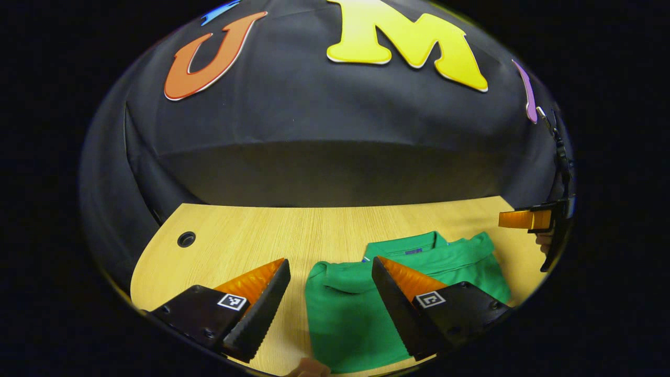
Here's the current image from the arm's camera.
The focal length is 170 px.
Could you check if the green polo shirt @ (x=345, y=309) is closer to the camera than 0.32 metres?
Yes

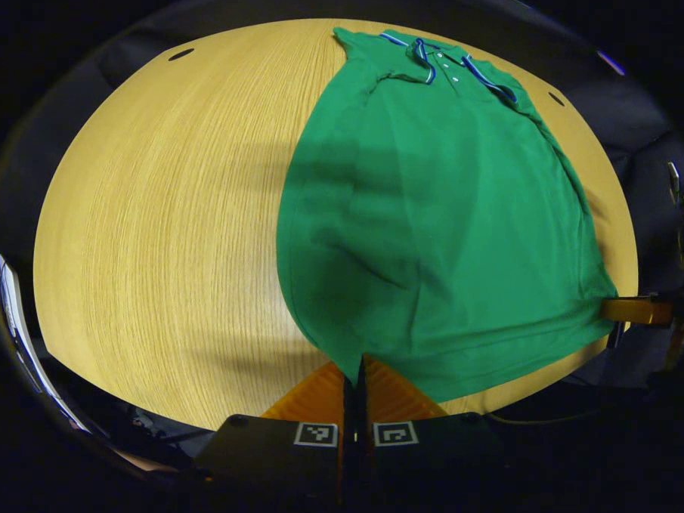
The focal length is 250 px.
Could you check if the surface at (x=275, y=426) is closer to the camera than 0.14 metres?
Yes

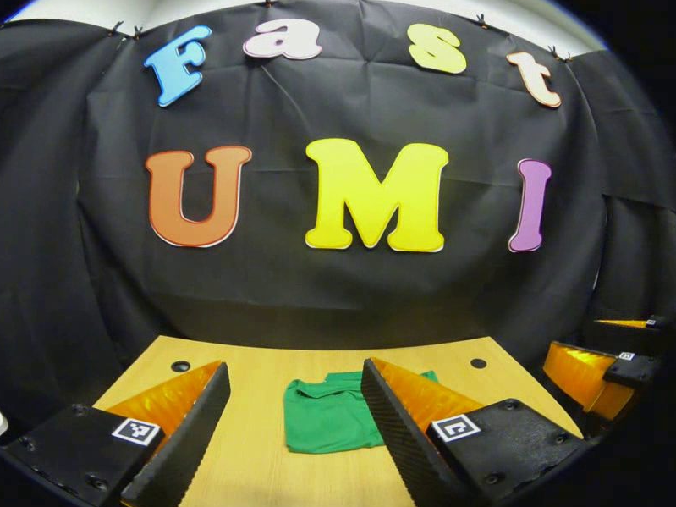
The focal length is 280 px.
Could you check if the surface at (x=180, y=399) is closer to the camera than 0.2 metres?
Yes

